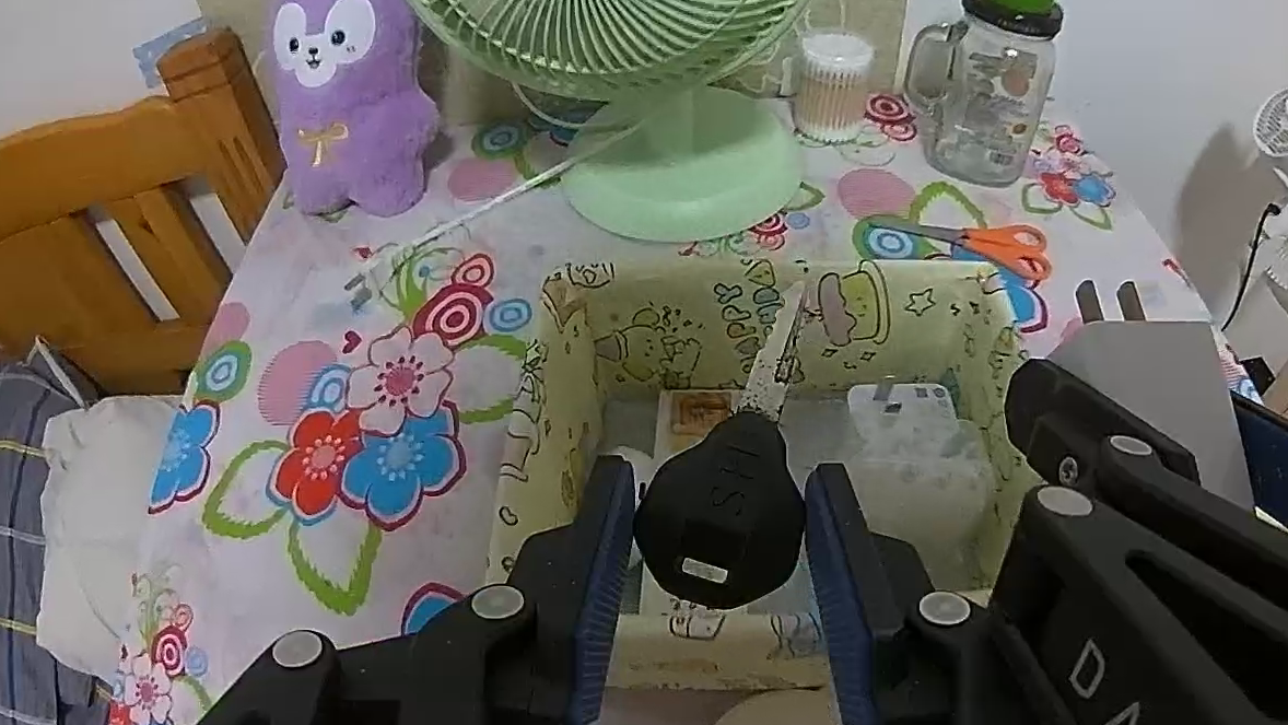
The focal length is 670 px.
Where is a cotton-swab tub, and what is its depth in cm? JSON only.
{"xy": [831, 85], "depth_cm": 47.4}
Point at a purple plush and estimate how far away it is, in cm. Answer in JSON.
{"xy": [350, 74], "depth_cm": 39.3}
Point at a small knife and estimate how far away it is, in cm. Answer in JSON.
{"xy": [722, 512], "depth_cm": 11.8}
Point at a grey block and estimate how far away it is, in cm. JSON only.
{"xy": [1137, 370], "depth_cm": 11.3}
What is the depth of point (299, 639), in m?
0.07
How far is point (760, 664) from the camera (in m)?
0.19
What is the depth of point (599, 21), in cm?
28.5
